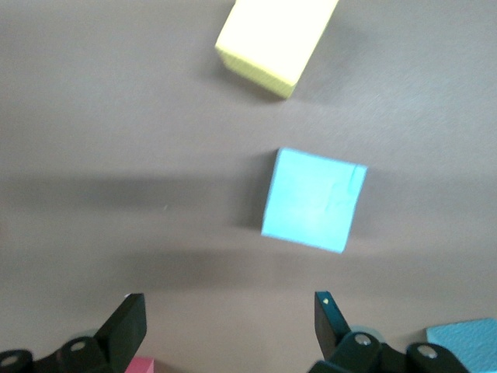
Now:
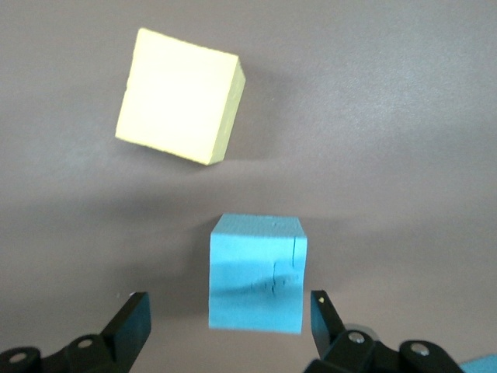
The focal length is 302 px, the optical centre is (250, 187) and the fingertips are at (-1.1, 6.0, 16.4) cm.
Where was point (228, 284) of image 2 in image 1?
[288, 197]
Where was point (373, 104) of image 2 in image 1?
[433, 74]
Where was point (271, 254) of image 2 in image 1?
[332, 176]
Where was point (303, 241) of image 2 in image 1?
[362, 169]
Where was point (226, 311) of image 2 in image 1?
[280, 221]
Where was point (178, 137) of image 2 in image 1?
[273, 56]
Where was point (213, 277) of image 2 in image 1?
[274, 190]
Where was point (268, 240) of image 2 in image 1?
[332, 163]
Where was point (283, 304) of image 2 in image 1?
[333, 223]
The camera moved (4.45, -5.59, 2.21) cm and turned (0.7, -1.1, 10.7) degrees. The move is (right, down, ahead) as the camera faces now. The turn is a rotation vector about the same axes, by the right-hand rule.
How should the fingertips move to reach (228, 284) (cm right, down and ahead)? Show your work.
Same point in image 1: (288, 197)
Lens distortion: small
Without the rotation = (288, 197) rotated by (-0.7, 1.1, -10.7) degrees = (295, 193)
Disparity in y = 193 - 284 = -91 px
Pixels from centre = 193 - 187 = 6 px
Depth = (focal length * move down - pixels from centre * move ahead) / disparity = (302 * (-5.59) - 6 * 2.21) / (-91) = (-1688.18 - 13.26) / (-91) = -1701.44 / (-91) = 18.7 cm
Right of the camera = (x - centre x) * depth / focal length = (228 - 250) * 18.7 / 302 = -1.4 cm
Down from the camera = (y - centre y) * depth / focal length = (284 - 187) * 18.7 / 302 = 6.0 cm
Offset = (right, down, depth) - fingertips = (-1.4, 6.0, 18.7) - (-1.1, 6.0, 16.4) = (-0.3, 0.0, 2.3) cm
Would the fingertips close on that exact spot? no
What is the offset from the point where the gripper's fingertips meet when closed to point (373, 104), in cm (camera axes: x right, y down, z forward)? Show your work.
Same point in image 1: (433, 74)
Lens distortion: small
Without the rotation = (433, 74) rotated by (-0.7, 1.1, -10.7) degrees = (416, 44)
Disparity in y = 44 - 104 = -60 px
Pixels from centre = 44 - 187 = -143 px
Depth = (focal length * move down - pixels from centre * move ahead) / disparity = (302 * (-5.59) - (-143) * 2.21) / (-60) = (-1688.18 - (-316.03)) / (-60) = -1372.15 / (-60) = 22.9 cm
Right of the camera = (x - centre x) * depth / focal length = (373 - 250) * 22.9 / 302 = 9.3 cm
Down from the camera = (y - centre y) * depth / focal length = (104 - 187) * 22.9 / 302 = -6.3 cm
Offset = (right, down, depth) - fingertips = (9.3, -6.3, 22.9) - (-1.1, 6.0, 16.4) = (10.4, -12.3, 6.5) cm
Would the fingertips close on that exact spot? no
